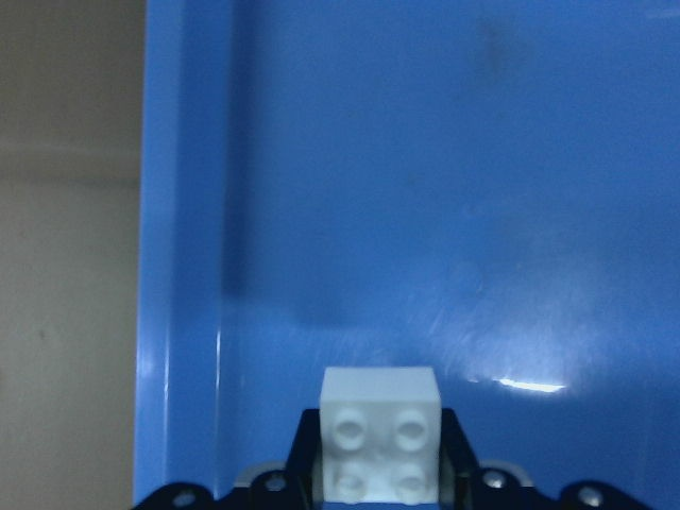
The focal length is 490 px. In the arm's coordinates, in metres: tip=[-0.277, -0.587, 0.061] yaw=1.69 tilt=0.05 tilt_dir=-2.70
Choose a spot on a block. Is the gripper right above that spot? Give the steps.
Block: at (380, 413)
Going straight down, the gripper lands at: (381, 433)
Gap right in the picture ≈ -0.002 m
Gap up in the picture ≈ 0.018 m
Picture right, in the arm's axes = (cos(yaw), sin(yaw)) = (cos(1.69), sin(1.69)) = (-0.119, 0.993)
Picture up, in the arm's axes = (-sin(yaw), cos(yaw)) = (-0.993, -0.119)
Move = gap right × picture right + gap up × picture up = -0.002 × (-0.119, 0.993) + 0.018 × (-0.993, -0.119) = (-0.018, -0.004) m
Target = tip + move = (-0.277, -0.587) + (-0.018, -0.004) = (-0.295, -0.591) m
Distance to move = √((-0.018)² + (-0.004)²) = 0.018 m
Lined up (within 0.02 m)? 0.018 < 0.02, so yes
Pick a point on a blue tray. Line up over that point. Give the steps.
Blue tray: at (386, 183)
Going straight down, the gripper lands at: (381, 433)
Gap right in the picture ≈ 0.006 m
Gap up in the picture ≈ 0.085 m
Picture right, in the arm's axes = (cos(yaw), sin(yaw)) = (cos(1.69), sin(1.69)) = (-0.119, 0.993)
Picture up, in the arm's axes = (-sin(yaw), cos(yaw)) = (-0.993, -0.119)
Move = gap right × picture right + gap up × picture up = 0.006 × (-0.119, 0.993) + 0.085 × (-0.993, -0.119) = (-0.085, -0.004) m
Target = tip + move = (-0.277, -0.587) + (-0.085, -0.004) = (-0.362, -0.591) m
Distance to move = √((-0.085)² + (-0.004)²) = 0.085 m
Lined up before moving (within 0.02 m)? 0.085 ≥ 0.02, so no
